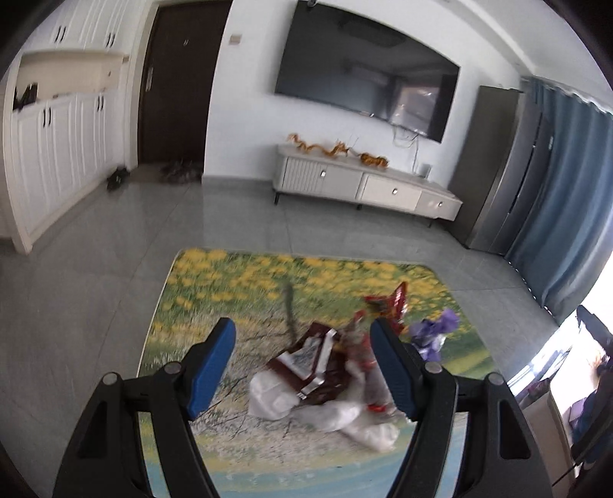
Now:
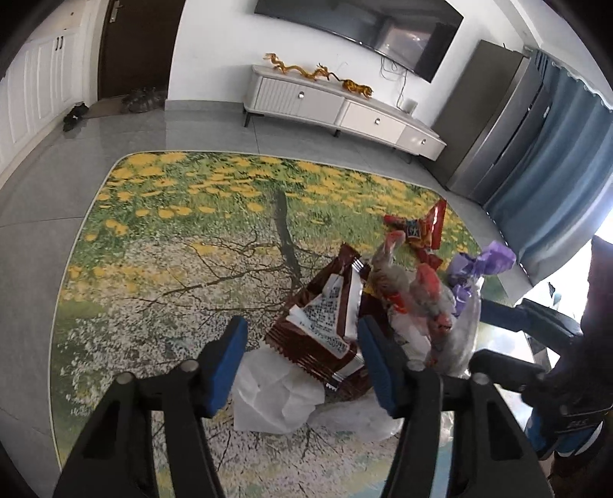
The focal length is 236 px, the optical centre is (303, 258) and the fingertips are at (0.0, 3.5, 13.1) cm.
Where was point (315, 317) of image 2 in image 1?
[300, 360]
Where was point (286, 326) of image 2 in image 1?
[277, 360]
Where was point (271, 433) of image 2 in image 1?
[267, 419]
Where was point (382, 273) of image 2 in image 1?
[346, 337]
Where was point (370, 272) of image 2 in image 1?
[341, 337]
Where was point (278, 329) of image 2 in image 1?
[273, 361]
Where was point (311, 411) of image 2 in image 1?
[290, 408]
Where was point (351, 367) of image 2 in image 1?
[312, 386]
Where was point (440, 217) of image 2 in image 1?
[402, 294]
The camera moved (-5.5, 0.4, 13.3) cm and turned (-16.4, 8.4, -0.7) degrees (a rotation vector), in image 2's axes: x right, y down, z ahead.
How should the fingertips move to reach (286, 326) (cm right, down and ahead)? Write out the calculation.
Match in image 1: (277, 360)
Lens distortion: too large to triangulate
Depth ≈ 11.2 cm
Right of the camera = (x - centre x) × depth / focal length = (286 - 303) × 11.2 / 236 = -0.8 cm
Down from the camera = (y - centre y) × depth / focal length = (326 - 258) × 11.2 / 236 = 3.2 cm
Offset = (right, down, depth) - fingertips = (-0.8, 3.2, 11.2) - (0.0, 3.5, 13.1) = (-0.8, -0.3, -1.9) cm
Between the fingers? yes
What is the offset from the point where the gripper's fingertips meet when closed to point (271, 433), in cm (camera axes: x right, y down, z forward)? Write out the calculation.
Match in image 1: (267, 419)
Lens distortion: too large to triangulate
Depth ≈ 11.4 cm
Right of the camera ≈ -2.0 cm
Down from the camera ≈ 10.7 cm
Offset = (right, down, depth) - fingertips = (-2.0, 10.7, 11.4) - (0.0, 3.5, 13.1) = (-2.0, 7.2, -1.7) cm
Between the fingers? no
